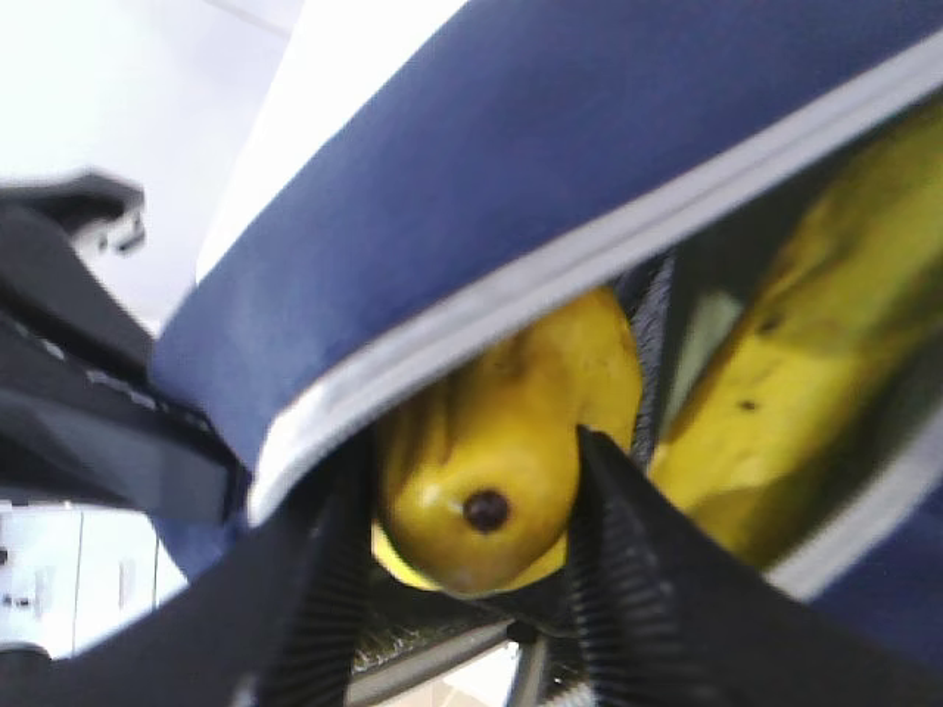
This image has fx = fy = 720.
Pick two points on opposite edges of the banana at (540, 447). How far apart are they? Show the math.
Actual size ≈ 5.3 cm
Edges: (373, 543), (639, 392)
Apparent size = sqrt((639 - 373)^2 + (543 - 392)^2) = 306 px
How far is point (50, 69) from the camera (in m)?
0.647
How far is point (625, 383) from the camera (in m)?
0.127
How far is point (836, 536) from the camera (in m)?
0.138
